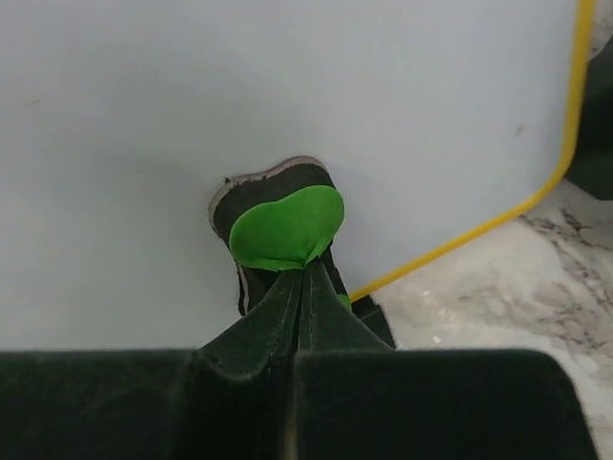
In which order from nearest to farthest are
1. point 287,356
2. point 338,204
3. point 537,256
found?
point 287,356, point 338,204, point 537,256

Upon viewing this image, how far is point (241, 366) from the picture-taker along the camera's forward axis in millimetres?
71

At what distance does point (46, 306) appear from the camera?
0.224 meters

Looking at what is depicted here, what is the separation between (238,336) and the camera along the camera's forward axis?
89 millimetres

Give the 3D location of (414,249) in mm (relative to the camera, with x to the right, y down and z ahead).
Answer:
(54, 10, 225)

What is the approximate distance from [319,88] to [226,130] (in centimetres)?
5.1

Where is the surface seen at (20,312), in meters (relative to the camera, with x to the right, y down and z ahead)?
(-0.138, 0.040, 0.224)

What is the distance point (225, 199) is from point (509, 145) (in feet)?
0.518

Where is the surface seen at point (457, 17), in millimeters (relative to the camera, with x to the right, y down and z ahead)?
(78, -109, 227)

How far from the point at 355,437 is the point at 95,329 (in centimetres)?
22.3

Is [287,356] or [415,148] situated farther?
[415,148]

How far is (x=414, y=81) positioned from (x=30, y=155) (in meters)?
0.194

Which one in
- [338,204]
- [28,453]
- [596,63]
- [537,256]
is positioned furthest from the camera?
[537,256]

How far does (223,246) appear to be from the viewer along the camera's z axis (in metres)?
0.225

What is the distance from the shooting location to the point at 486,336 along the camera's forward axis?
0.225 metres

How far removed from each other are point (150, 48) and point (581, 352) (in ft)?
0.870

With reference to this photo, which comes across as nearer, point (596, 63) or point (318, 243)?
point (318, 243)

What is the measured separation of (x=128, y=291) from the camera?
22.4cm

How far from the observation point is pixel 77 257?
0.737ft

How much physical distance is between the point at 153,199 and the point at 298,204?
0.394 feet

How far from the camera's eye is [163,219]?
0.738ft

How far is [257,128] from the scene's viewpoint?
0.739ft

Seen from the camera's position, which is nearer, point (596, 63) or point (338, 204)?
point (338, 204)
